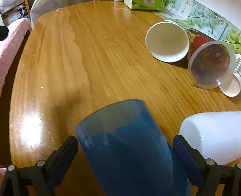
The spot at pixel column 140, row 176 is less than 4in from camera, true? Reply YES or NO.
YES.
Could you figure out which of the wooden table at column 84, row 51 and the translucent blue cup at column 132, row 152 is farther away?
The wooden table is the farther one.
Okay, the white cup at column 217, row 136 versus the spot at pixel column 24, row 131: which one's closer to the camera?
Closer: the white cup at column 217, row 136
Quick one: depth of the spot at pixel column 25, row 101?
151mm from the camera.
